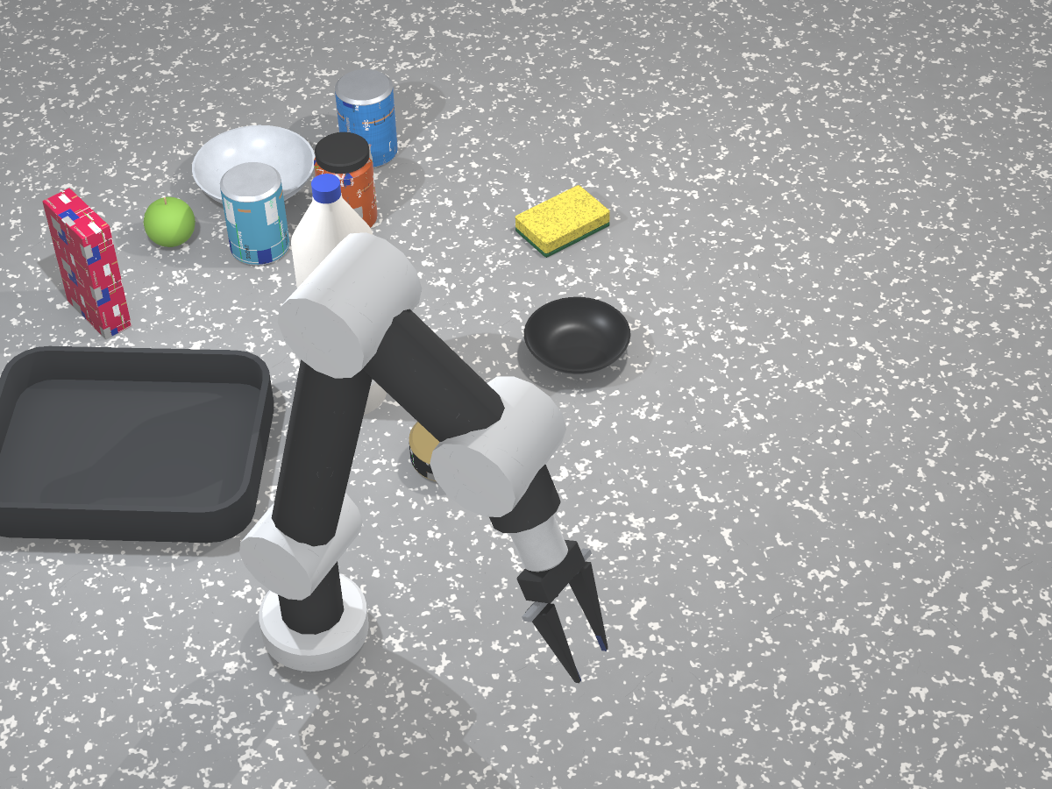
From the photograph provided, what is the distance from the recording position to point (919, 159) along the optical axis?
8.283ft

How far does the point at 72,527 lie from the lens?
208.2 centimetres

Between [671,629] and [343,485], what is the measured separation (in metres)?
0.411

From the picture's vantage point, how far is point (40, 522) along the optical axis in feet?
6.821

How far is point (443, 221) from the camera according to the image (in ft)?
8.046

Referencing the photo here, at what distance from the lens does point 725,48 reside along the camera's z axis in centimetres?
269.8

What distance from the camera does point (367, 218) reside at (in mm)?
2423

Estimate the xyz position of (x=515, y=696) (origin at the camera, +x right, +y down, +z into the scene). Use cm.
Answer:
(-1.1, 30.3, 194.6)

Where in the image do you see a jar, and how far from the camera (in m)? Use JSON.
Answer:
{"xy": [351, 171], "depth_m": 2.360}

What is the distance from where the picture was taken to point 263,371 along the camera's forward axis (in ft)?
7.217

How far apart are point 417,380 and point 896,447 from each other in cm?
75.7

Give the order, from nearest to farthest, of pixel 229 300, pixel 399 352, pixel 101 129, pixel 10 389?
pixel 399 352 → pixel 10 389 → pixel 229 300 → pixel 101 129

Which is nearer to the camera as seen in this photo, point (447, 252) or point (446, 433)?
point (446, 433)

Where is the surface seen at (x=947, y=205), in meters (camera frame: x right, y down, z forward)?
(0.534, -0.240, 2.460)

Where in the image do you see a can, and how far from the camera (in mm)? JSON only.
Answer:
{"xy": [368, 111], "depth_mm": 2457}

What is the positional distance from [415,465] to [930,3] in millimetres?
1131

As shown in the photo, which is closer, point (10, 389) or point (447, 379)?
point (447, 379)

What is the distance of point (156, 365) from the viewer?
2237mm

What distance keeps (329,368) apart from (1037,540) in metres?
0.869
